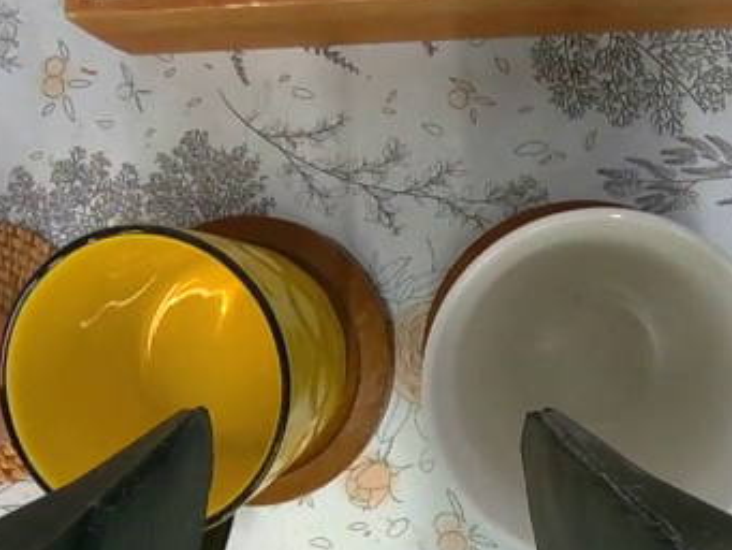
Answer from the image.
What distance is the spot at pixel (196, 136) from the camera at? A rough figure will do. 0.33 m.
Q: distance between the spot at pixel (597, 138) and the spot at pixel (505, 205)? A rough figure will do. 0.04 m.
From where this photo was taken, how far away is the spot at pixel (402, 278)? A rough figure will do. 0.31 m.
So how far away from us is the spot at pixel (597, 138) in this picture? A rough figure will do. 0.30 m.
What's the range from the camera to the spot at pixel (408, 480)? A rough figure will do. 0.31 m.
